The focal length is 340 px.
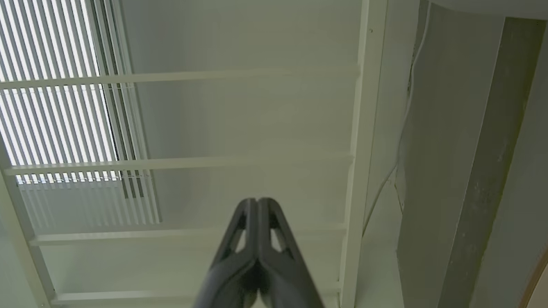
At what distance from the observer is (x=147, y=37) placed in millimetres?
906

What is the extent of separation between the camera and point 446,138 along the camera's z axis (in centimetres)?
73.4

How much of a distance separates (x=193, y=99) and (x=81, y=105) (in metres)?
0.29

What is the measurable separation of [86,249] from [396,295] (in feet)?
3.08

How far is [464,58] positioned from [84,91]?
85.8cm

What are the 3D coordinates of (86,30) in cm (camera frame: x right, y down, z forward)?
(-44.9, -29.9, 79.3)

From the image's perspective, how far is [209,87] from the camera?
37.33 inches

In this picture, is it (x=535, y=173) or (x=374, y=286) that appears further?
(x=374, y=286)

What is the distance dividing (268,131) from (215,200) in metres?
0.27

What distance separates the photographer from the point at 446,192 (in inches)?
28.67

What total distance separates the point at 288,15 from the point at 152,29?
1.188 ft

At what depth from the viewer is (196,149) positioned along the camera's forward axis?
1.01 m

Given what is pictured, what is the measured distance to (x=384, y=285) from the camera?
3.142 feet

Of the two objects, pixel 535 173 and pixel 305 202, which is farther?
pixel 305 202

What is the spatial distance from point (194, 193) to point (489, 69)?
2.581 ft

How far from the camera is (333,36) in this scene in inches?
36.78

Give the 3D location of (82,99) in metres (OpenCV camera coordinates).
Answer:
(-0.495, -0.142, 0.845)

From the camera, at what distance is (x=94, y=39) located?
80.0 cm

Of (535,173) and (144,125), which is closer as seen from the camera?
(535,173)

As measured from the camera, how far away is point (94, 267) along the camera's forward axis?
0.97m

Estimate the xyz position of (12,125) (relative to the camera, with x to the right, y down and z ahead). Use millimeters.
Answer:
(-689, -79, 836)
